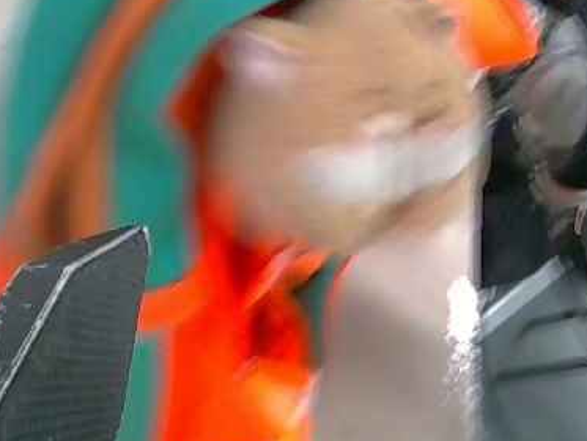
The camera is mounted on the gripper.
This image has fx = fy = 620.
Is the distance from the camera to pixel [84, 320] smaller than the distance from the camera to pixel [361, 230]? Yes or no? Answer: Yes
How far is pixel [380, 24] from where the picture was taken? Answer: 6.0 inches
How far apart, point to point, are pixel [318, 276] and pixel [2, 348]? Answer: 8.6 inches
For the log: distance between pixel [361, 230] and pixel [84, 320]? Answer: 4.0 inches
